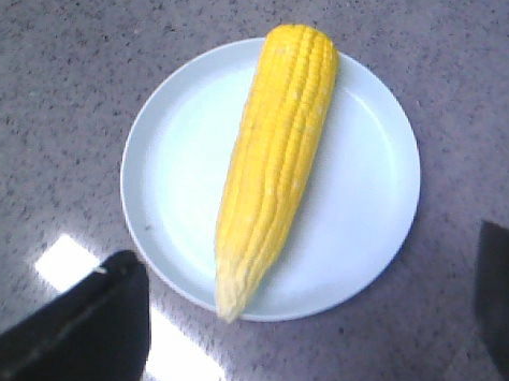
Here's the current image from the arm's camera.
the corn width across ... 4.6 centimeters
the corn span ... 17.6 centimeters
the corn observed depth ... 30.8 centimeters
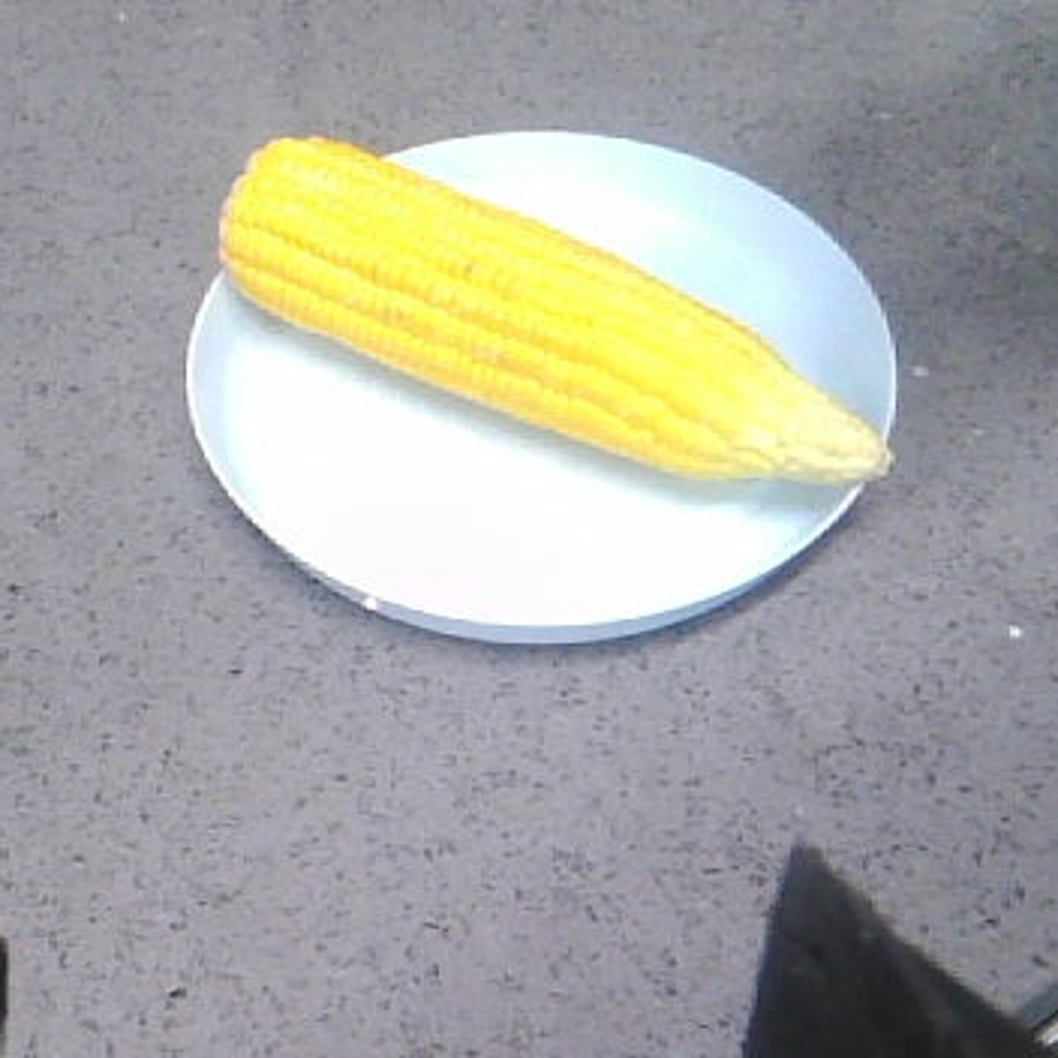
the plate observed depth ... 37.4 centimeters
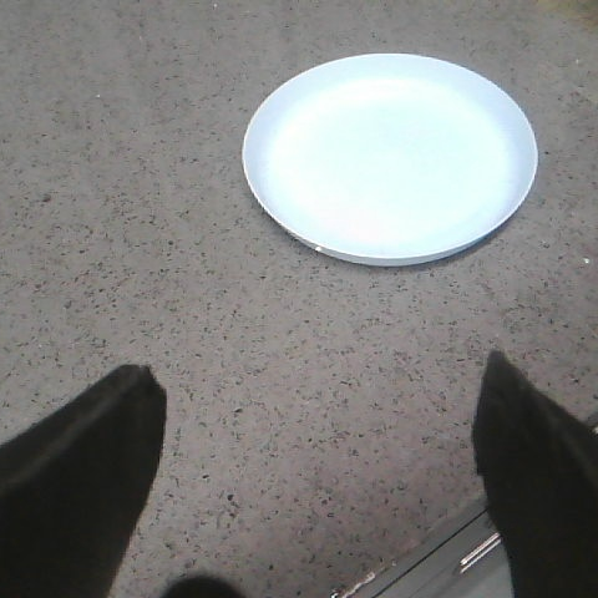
the plate observed depth ... 39.9 centimeters
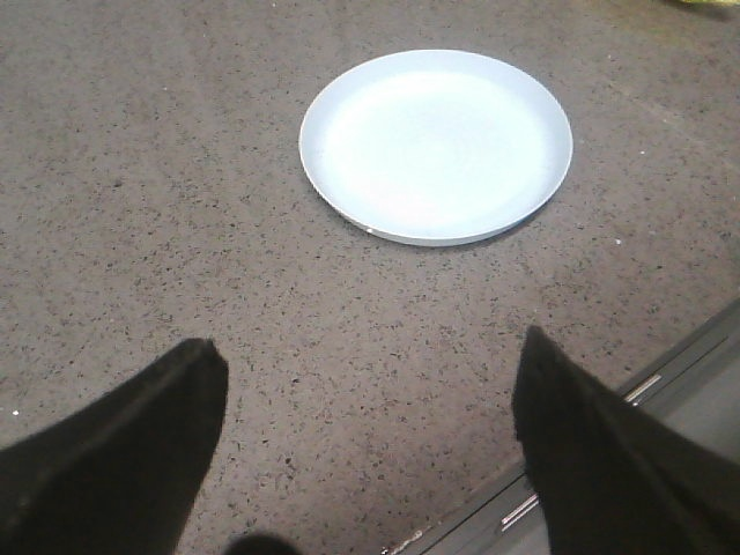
the plate observed depth ... 39.9 centimeters
